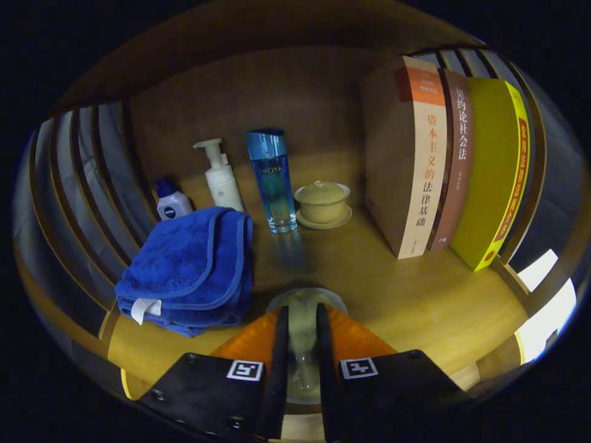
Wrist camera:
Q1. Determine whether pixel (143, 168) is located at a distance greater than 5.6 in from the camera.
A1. Yes.

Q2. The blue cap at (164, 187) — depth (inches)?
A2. Maybe 11.7 in.

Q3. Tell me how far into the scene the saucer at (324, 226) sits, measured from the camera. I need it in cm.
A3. About 30.7 cm.

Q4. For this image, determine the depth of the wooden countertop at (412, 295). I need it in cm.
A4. It's about 18.0 cm away.

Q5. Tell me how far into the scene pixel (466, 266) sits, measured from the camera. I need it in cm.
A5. Around 19.0 cm.

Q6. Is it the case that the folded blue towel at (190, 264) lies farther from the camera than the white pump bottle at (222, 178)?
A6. No.

